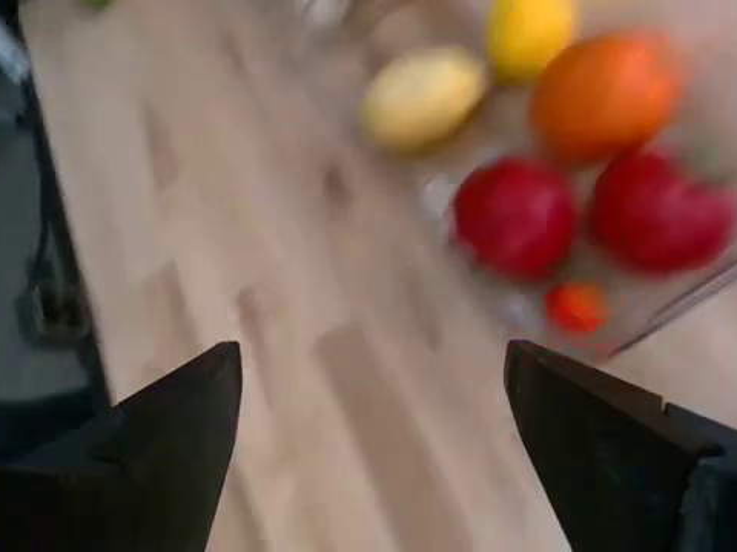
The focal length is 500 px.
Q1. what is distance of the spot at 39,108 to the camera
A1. 51.8 centimeters

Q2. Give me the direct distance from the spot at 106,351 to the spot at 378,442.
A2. 25.3 centimeters

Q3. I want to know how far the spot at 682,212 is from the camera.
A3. 24.4 centimeters

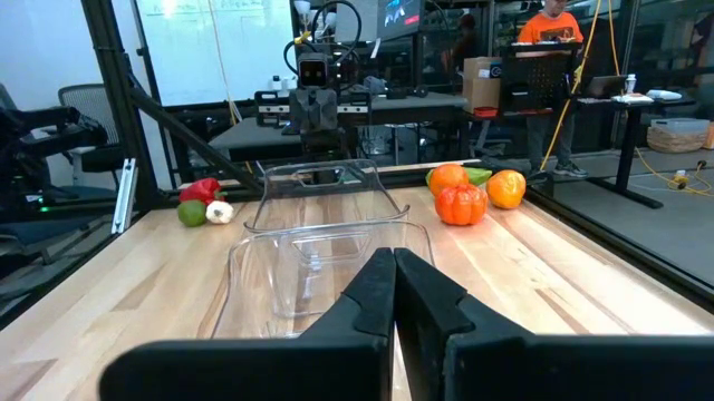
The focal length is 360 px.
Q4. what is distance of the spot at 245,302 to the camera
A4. 41.7 centimeters

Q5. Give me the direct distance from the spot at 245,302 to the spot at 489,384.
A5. 41.3 centimeters

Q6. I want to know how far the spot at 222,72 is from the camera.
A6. 235.1 centimeters

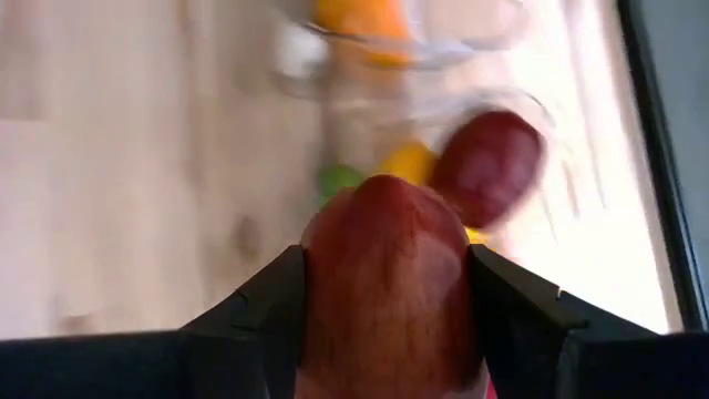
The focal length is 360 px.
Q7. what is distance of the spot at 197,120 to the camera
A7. 26.1 centimeters

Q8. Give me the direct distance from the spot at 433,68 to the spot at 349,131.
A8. 11.2 centimeters

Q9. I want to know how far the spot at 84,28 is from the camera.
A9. 24.4 centimeters

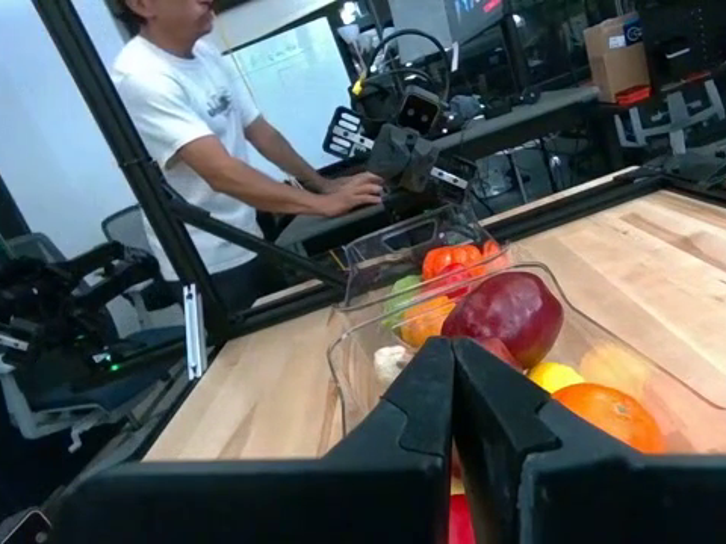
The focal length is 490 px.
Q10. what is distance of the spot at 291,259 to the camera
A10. 77.8 centimeters

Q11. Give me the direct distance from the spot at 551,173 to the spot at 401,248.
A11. 208.0 centimeters

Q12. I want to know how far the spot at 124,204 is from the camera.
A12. 307.4 centimeters

